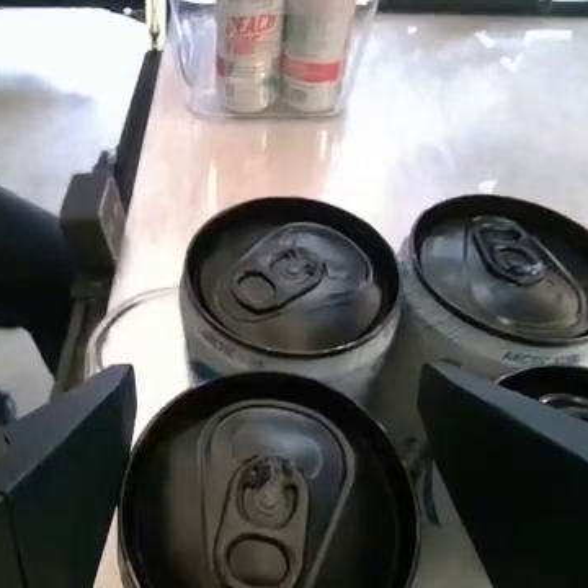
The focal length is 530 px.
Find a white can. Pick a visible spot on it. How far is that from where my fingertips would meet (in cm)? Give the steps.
Where the fingertips would meet: at (285, 384), depth ≈ 10.9 cm
White can: at (252, 31), depth ≈ 42.1 cm
Ahead = object depth - fingertip depth = 42.1 - 10.9 = 31.2 cm
Right of the fingertips ≈ 0.4 cm
Down from the fingertips ≈ -22.9 cm
Straight-line distance = √(ahead² + right² + down²) = √(31.2² + 0.4² + (-22.9)²) = 38.7 cm
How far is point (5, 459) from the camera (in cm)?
6.6
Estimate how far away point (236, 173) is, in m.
0.396
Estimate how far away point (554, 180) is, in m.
0.396
